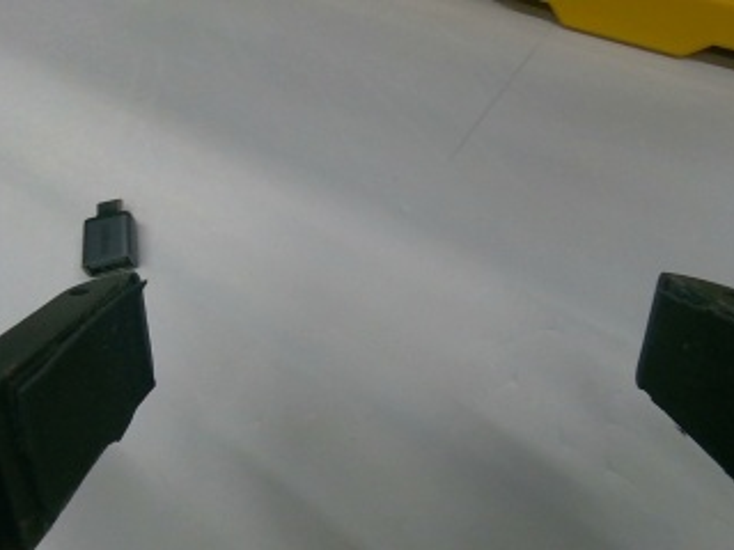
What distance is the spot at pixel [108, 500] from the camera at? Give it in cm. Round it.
11 cm
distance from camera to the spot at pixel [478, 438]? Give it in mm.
119 mm
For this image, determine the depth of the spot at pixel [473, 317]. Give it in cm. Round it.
14 cm
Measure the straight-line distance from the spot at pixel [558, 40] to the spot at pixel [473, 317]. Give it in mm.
148 mm
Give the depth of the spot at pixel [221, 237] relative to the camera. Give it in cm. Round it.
15 cm
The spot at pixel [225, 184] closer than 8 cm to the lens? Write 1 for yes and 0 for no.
0
